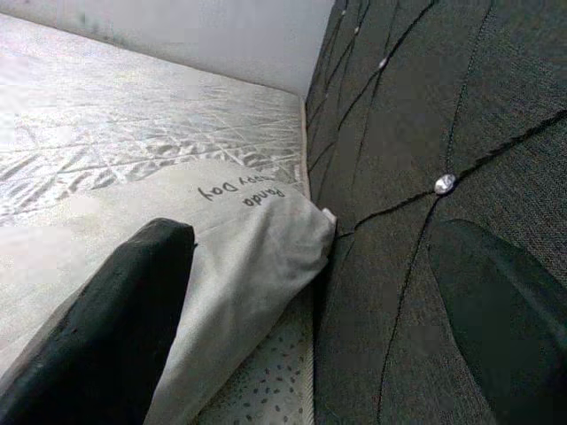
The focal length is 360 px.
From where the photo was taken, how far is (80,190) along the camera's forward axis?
0.66m

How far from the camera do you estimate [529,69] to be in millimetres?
229

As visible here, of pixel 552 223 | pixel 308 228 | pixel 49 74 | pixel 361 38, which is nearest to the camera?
pixel 552 223

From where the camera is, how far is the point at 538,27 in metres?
0.23

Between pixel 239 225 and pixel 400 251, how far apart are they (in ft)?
0.64

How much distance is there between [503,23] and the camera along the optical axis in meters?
0.27

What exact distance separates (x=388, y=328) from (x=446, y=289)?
232 mm

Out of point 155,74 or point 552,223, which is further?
point 155,74

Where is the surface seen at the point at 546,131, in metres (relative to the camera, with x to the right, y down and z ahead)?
(0.145, -0.043, 0.201)

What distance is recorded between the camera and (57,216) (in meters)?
0.41

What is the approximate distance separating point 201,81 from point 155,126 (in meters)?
0.36

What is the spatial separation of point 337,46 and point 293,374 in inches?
29.18

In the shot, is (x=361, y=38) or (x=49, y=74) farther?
(x=49, y=74)

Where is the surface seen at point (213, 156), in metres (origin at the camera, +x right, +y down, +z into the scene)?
(-0.166, -0.124, 0.855)

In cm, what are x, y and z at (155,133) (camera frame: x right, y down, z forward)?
(-31.1, -18.3, 87.2)

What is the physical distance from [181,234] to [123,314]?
0.102 feet

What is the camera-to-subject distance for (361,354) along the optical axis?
34.6 centimetres

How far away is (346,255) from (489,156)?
246mm

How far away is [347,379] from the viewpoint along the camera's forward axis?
1.192 ft

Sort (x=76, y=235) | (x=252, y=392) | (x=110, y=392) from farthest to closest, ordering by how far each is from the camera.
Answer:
(x=252, y=392)
(x=76, y=235)
(x=110, y=392)

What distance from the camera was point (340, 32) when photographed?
2.880 feet

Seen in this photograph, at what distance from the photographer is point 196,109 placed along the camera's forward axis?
102.1 cm

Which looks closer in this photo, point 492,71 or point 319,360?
point 492,71
